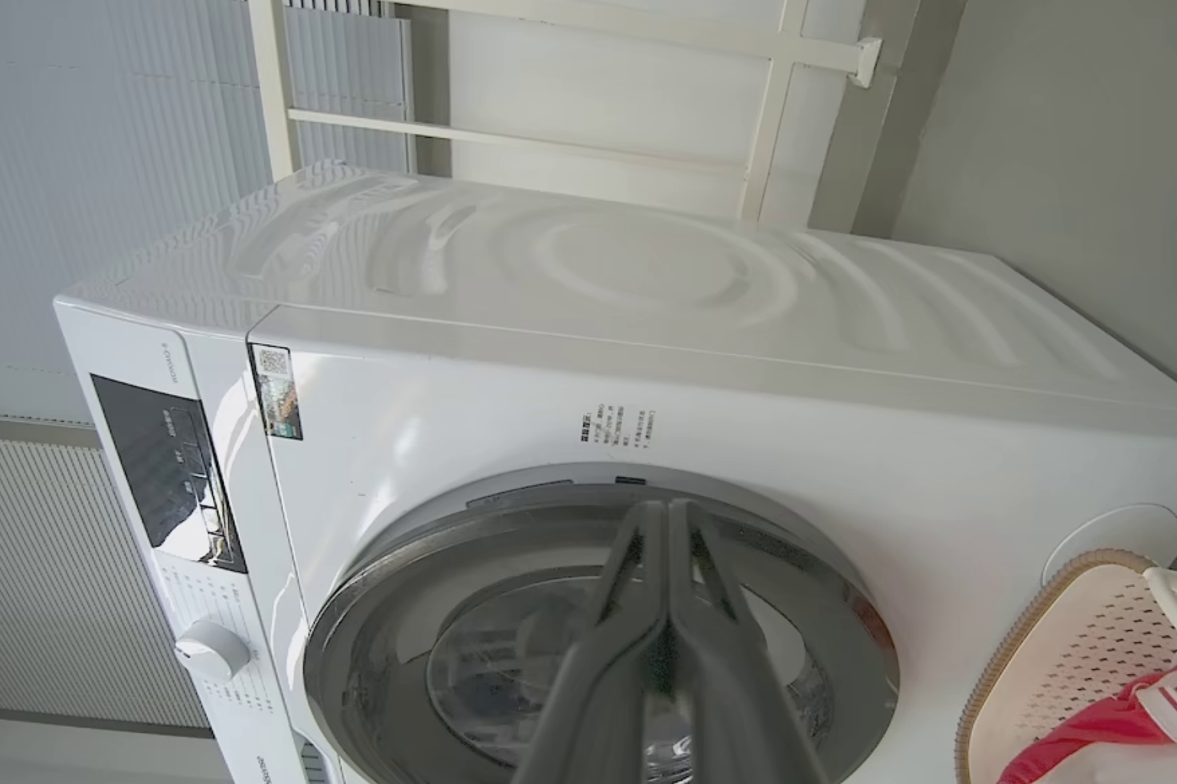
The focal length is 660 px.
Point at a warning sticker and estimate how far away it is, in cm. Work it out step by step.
Location: (614, 424)
Edge pixels: (581, 424), (654, 428)
Apparent span = sqrt((654 - 581)^2 + (428 - 424)^2) = 73 px
Real span ≈ 4.8 cm
Depth = focal length * real span / apparent span = 660 * 4.8 / 73 = 43.4 cm
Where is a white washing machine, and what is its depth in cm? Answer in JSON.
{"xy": [412, 366], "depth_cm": 41.0}
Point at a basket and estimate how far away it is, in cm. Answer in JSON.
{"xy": [1109, 627], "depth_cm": 47.6}
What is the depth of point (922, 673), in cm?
55.8
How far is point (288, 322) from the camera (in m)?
0.425
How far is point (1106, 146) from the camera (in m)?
0.652
